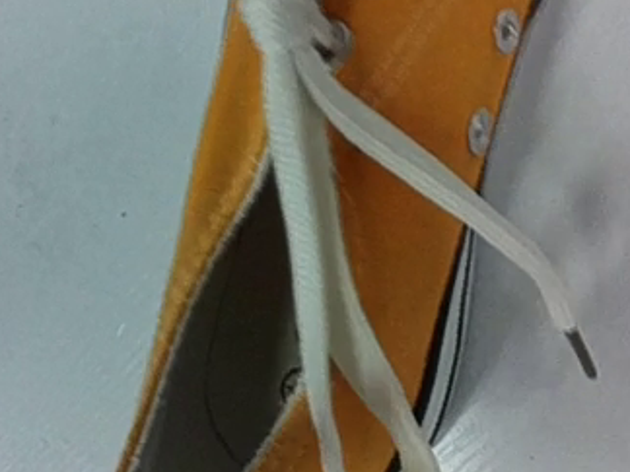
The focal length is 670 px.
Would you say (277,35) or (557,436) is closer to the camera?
(277,35)

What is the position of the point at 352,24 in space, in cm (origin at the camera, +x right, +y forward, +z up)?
(0.7, 10.8, 3.5)

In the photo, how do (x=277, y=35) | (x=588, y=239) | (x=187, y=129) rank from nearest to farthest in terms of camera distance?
(x=277, y=35), (x=588, y=239), (x=187, y=129)

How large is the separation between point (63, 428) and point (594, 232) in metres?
0.18

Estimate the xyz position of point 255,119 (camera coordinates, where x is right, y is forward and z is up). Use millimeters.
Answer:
(-11, 127, 22)

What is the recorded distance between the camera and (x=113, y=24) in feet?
0.69

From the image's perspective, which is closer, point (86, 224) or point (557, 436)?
point (557, 436)

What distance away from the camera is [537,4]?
153 mm

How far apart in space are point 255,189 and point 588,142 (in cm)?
8.1

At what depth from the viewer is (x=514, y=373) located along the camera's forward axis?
0.513 feet

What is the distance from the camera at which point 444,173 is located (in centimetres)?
11.0

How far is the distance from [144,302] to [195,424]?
8.4 cm

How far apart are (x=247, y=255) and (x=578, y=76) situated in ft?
0.29

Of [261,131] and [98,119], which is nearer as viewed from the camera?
[261,131]

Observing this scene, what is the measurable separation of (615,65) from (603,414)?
83 millimetres

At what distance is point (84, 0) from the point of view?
215 mm

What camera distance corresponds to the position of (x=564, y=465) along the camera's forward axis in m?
0.15

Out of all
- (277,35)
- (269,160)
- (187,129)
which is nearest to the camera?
(277,35)

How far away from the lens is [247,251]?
0.434 feet

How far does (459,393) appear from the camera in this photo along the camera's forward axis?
162mm

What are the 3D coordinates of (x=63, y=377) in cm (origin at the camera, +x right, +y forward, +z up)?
(-8.6, 21.7, -5.0)

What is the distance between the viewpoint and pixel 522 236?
15.6 cm
